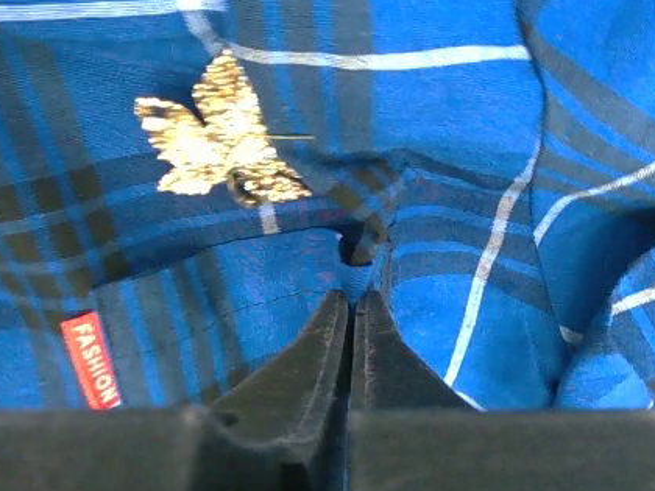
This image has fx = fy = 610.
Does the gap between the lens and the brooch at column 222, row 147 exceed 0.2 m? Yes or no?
No
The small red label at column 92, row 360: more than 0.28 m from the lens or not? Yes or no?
No
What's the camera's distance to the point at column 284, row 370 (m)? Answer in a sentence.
From the viewpoint of this photo, the point at column 284, row 370 is 0.096 m away.
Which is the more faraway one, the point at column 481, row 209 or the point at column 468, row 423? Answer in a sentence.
Seen from the camera, of the point at column 481, row 209 and the point at column 468, row 423 the further one is the point at column 481, row 209.
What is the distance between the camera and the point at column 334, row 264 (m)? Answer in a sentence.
Relative to the camera, the point at column 334, row 264 sits at a depth of 0.158 m.
